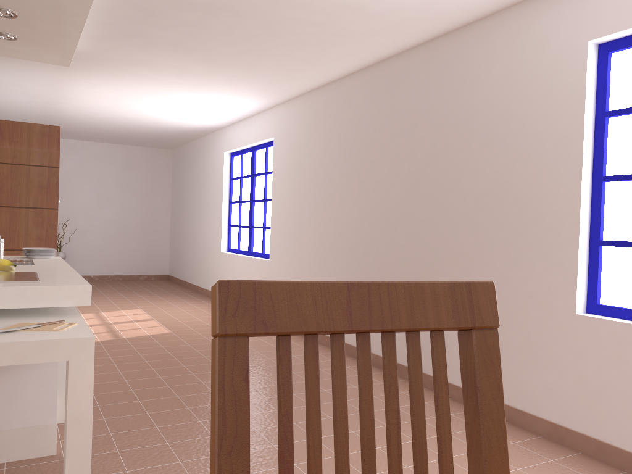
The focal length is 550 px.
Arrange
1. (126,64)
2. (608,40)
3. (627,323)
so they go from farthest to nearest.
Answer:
(126,64)
(608,40)
(627,323)

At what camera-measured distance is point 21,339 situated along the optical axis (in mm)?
2097

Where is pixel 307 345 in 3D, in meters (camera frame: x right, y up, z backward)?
(-0.01, -0.12, -0.58)

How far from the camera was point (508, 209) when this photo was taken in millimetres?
3299

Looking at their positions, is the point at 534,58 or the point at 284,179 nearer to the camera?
the point at 534,58

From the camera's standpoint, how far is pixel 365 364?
60cm

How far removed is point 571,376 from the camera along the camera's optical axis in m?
2.90

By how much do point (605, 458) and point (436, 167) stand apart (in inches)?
80.8

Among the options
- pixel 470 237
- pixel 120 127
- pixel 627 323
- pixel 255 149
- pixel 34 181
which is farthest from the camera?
pixel 120 127

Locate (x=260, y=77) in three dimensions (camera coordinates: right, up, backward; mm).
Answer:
(-516, 1492, -5117)

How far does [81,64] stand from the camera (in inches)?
193

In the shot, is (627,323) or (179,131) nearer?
(627,323)

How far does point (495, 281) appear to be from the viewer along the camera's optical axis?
3379 mm

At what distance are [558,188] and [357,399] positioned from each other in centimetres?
180

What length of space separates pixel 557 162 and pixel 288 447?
9.43ft

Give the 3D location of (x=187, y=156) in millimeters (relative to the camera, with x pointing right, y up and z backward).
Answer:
(-2231, 1403, -9534)

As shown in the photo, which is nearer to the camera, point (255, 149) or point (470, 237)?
point (470, 237)

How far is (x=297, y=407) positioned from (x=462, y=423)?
3.25 feet

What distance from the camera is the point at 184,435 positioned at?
9.42ft

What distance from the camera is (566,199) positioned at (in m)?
2.96

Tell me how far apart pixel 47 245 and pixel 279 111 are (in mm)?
2813

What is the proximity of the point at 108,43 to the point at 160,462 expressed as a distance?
3237 mm

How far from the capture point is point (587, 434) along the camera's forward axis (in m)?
2.82
